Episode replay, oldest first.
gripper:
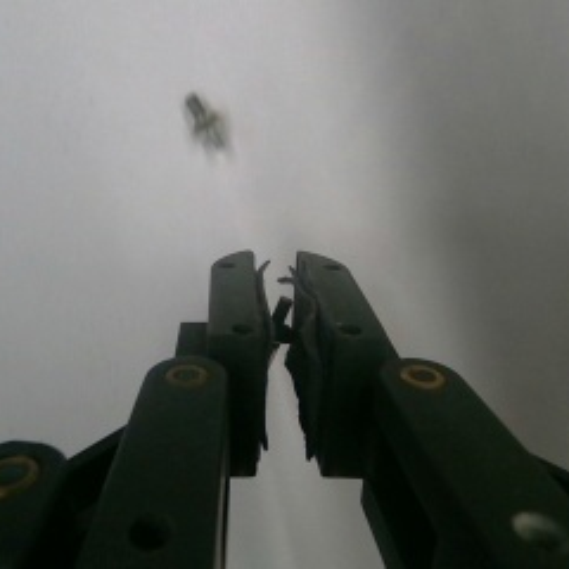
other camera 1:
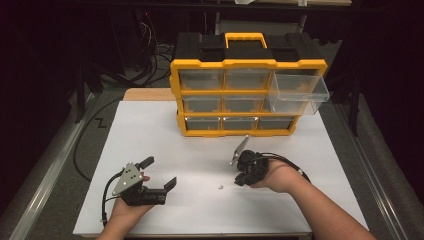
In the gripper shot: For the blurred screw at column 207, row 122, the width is 0.4 inches.
